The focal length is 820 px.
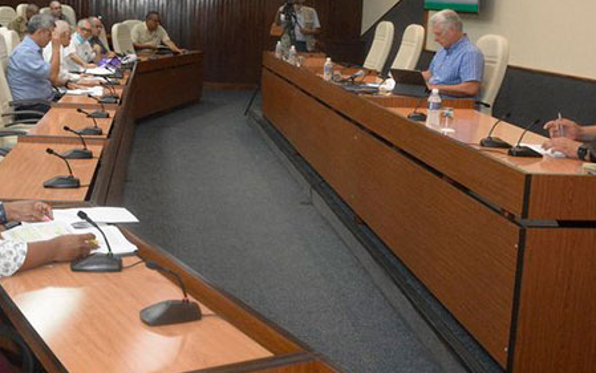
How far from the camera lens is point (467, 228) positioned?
3121mm

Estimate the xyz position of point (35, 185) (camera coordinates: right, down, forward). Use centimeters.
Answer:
(-94, 0, 288)

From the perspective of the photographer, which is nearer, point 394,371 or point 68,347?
point 68,347

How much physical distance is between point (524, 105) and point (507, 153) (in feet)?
13.8

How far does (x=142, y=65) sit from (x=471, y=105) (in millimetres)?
4726

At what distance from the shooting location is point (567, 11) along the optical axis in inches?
258

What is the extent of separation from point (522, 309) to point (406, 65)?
547cm

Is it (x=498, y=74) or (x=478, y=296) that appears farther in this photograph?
(x=498, y=74)

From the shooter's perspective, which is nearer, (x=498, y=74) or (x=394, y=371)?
(x=394, y=371)

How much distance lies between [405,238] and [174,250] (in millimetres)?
1366

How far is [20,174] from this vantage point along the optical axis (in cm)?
302

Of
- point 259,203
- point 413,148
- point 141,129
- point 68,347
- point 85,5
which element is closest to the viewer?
point 68,347

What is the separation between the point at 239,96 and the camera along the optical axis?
12.2 m

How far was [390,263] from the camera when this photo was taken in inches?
160

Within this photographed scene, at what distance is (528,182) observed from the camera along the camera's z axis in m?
2.66

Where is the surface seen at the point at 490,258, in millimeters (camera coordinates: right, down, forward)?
(675, 252, 2906)

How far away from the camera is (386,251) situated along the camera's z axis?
14.2 feet

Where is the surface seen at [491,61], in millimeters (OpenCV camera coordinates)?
(1404, -906, 5979)

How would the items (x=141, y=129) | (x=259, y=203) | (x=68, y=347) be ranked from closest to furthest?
(x=68, y=347) → (x=259, y=203) → (x=141, y=129)

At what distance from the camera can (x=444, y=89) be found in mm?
5512

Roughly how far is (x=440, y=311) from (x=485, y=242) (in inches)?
23.1

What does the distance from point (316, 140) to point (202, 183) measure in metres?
0.93

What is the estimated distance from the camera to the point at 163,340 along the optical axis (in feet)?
5.61
